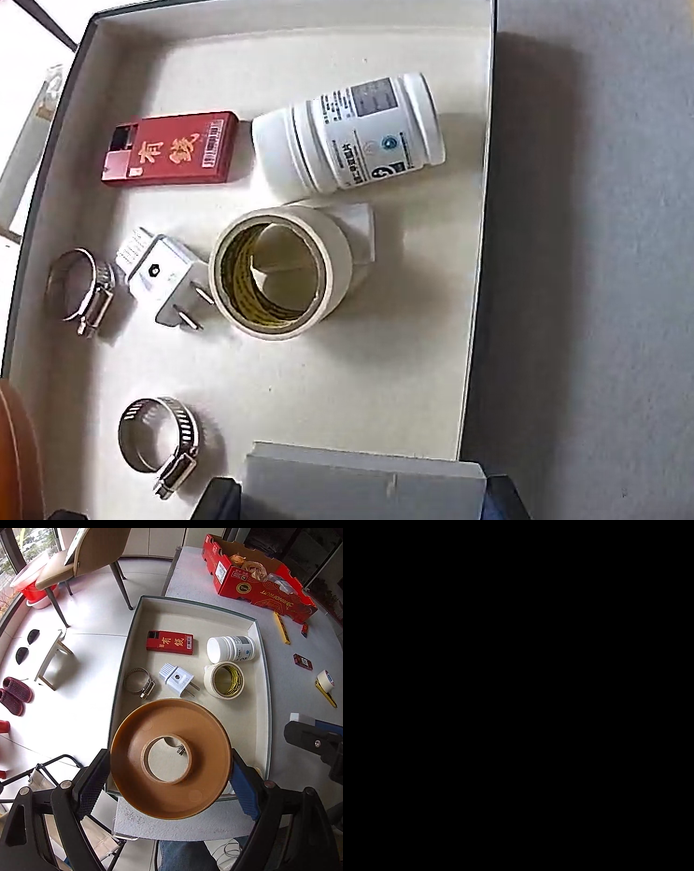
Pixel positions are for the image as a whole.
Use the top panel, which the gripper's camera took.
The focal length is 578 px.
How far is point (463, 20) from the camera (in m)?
0.231
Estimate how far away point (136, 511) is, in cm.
24.5
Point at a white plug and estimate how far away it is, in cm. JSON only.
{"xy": [162, 275], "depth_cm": 23.3}
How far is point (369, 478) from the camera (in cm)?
11.2
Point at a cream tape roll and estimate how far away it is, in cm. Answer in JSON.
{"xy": [274, 272], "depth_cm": 24.0}
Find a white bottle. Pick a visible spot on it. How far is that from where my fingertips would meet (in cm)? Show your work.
Where the fingertips would meet: at (366, 500), depth ≈ 12.9 cm
White bottle: at (351, 134), depth ≈ 20.1 cm
Ahead = object depth - fingertip depth = 20.1 - 12.9 = 7.2 cm
Right of the fingertips ≈ -0.5 cm
Down from the fingertips ≈ -11.2 cm
Distance = √(ahead² + right² + down²) = √(7.2² + (-0.5)² + (-11.2)²) = 13.3 cm
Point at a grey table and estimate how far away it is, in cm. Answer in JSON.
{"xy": [683, 377], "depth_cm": 20.9}
